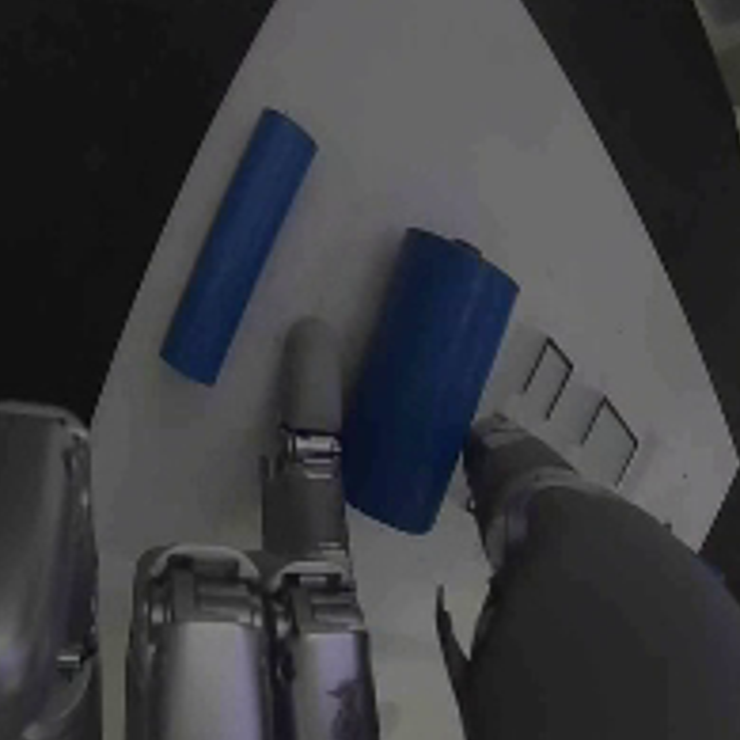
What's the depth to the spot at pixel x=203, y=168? 4.5 in
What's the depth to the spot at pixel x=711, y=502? 12.4 in
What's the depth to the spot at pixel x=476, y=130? 5.9 in
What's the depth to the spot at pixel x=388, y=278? 5.7 in
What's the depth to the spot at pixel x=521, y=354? 7.0 in
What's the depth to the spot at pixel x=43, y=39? 3.6 in
